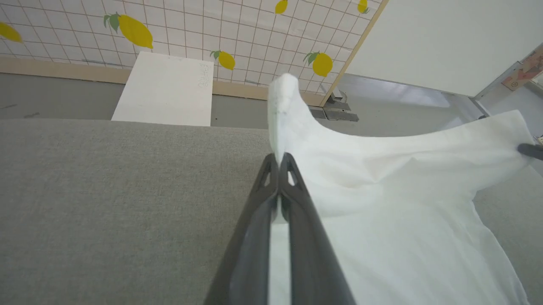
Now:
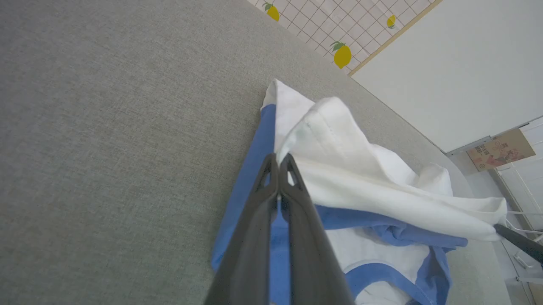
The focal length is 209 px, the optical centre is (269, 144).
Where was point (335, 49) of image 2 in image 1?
[310, 61]
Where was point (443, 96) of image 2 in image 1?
[452, 45]
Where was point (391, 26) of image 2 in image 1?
[365, 11]
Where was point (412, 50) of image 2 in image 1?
[398, 15]
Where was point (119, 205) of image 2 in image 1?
out of view
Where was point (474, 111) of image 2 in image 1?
[493, 44]
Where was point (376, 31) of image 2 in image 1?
[349, 23]
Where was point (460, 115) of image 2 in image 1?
[478, 55]
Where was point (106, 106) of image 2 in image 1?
out of view
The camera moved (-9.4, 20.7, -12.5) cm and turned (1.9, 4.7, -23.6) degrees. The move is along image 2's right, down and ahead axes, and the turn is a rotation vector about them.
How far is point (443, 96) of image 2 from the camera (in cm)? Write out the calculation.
In image 1: (452, 45)
Lens distortion: too large to triangulate
Estimated depth: about 117.8 cm
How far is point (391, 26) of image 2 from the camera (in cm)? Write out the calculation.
In image 1: (365, 11)
Lens distortion: small
With the camera's turn undone = (365, 11) rotated by (-1.9, -4.7, 23.6) degrees = (385, 69)
Parallax in y = 69 - 26 = 43 px
Pixels from centre = 69 - 144 = -75 px
Depth = (focal length * move down - pixels from centre * move ahead) / parallax = (209 * 20.7 - (-75) * (-12.5)) / 43 = (4326.3 - 937.5) / 43 = 3388.8 / 43 = 78.8 cm
